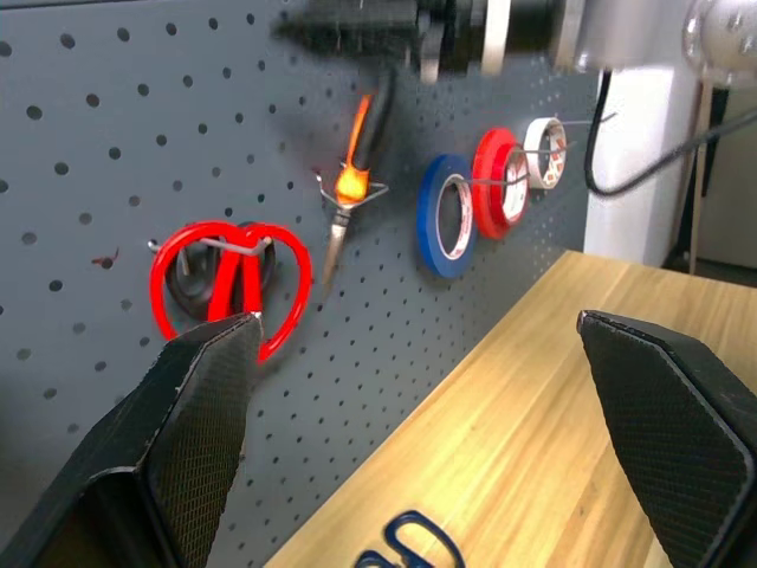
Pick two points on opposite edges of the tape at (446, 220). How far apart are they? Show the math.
Physical size: about 11.1 cm
Edge pixels: (446, 155), (446, 277)
Size in pixels = 277 - 155 = 122 px
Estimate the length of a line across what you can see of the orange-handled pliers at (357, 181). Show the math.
Physical size: about 2.2 cm
Edge pixels: (337, 178), (370, 184)
Size in pixels = sqrt((370 - 337)^2 + (184 - 178)^2) = 34 px
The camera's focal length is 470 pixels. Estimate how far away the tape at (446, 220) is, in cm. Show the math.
Depth = focal length * physical size / size in pixels = 470 * 11.1 / 122 = 42.8 cm
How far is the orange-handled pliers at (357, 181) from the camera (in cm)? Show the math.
Depth = focal length * physical size / size in pixels = 470 * 2.2 / 34 = 30.4 cm
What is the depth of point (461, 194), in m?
0.438
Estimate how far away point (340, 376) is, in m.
0.382
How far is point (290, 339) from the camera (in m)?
0.329
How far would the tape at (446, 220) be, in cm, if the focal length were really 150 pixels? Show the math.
Depth = focal length * physical size / size in pixels = 150 * 11.1 / 122 = 13.6 cm
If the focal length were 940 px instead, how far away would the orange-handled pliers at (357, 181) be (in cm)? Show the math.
Depth = focal length * physical size / size in pixels = 940 * 2.2 / 34 = 60.8 cm
